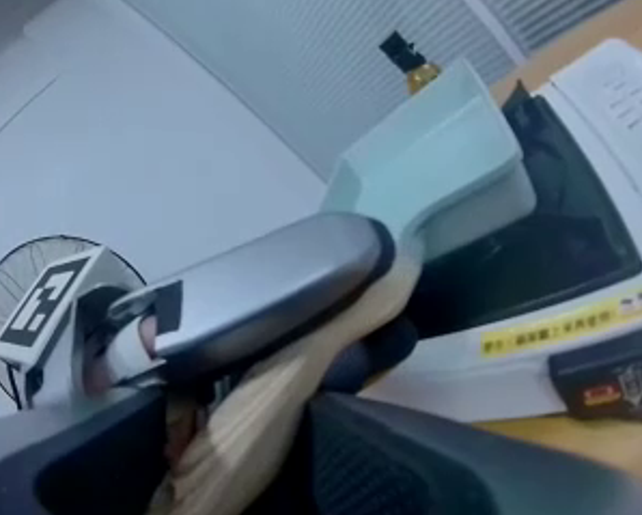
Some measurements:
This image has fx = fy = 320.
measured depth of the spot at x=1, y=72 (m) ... 1.134
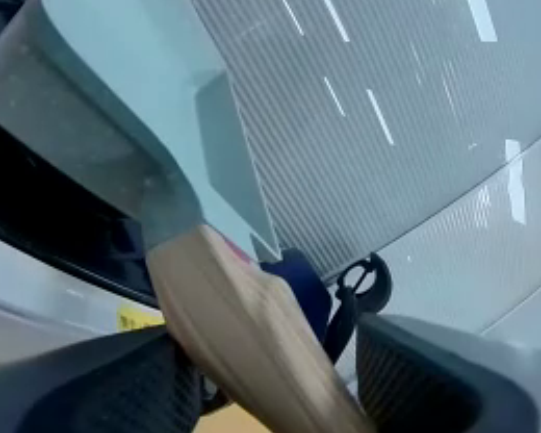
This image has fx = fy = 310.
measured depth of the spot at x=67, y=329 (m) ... 0.123
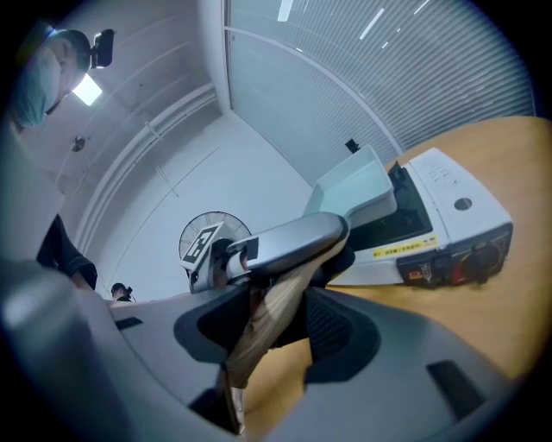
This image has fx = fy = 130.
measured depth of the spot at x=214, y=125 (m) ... 1.741
